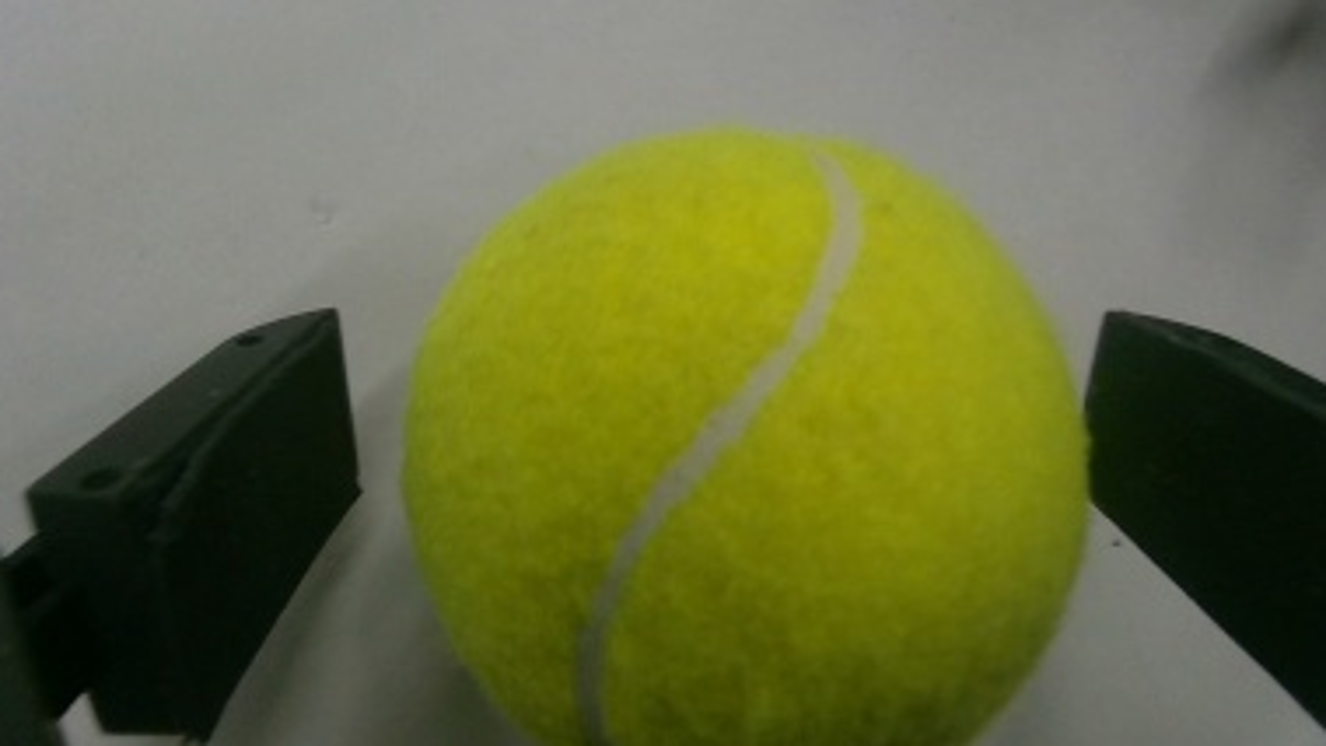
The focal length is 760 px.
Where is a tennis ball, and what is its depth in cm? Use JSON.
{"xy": [743, 478], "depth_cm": 5.0}
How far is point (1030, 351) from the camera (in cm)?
5.4
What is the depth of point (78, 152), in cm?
11.4
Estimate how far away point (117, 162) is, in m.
0.12
